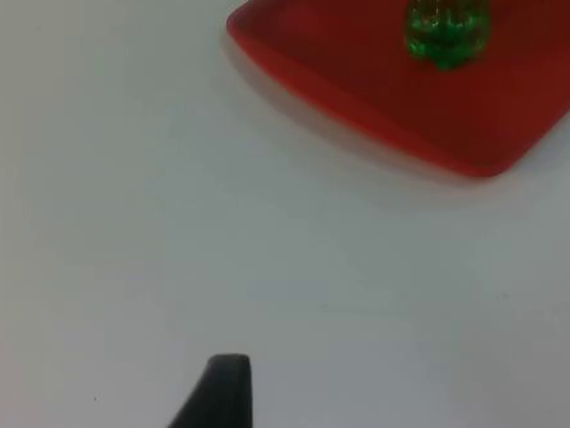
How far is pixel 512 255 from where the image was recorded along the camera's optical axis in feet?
1.562

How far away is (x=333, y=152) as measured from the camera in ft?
1.765

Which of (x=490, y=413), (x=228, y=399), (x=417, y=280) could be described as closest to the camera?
(x=228, y=399)

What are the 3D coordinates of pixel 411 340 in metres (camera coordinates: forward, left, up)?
(0.444, -0.071, -0.071)

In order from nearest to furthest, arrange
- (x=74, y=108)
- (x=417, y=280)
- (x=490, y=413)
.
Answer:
(x=490, y=413), (x=417, y=280), (x=74, y=108)

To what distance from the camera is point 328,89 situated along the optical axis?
0.540 metres

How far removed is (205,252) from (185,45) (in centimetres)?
20.9

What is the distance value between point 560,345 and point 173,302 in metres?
0.221

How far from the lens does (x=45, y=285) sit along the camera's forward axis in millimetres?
482

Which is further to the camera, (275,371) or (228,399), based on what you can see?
(275,371)

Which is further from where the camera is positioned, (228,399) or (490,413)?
(490,413)

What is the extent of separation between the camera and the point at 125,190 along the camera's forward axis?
0.528m

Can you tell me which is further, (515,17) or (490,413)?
(515,17)

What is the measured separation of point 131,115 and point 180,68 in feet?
0.197

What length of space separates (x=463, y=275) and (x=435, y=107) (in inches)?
5.57

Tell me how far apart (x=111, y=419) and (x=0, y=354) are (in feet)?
0.269

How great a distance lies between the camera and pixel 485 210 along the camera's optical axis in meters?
0.499

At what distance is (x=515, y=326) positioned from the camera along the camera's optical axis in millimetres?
446

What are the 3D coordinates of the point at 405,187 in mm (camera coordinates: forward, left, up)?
(515, -79, 17)

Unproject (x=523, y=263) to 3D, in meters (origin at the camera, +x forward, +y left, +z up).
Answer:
(0.472, -0.143, -0.029)

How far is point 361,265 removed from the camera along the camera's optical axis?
47.8 centimetres

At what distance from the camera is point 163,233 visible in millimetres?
502

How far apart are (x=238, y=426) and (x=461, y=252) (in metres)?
0.402
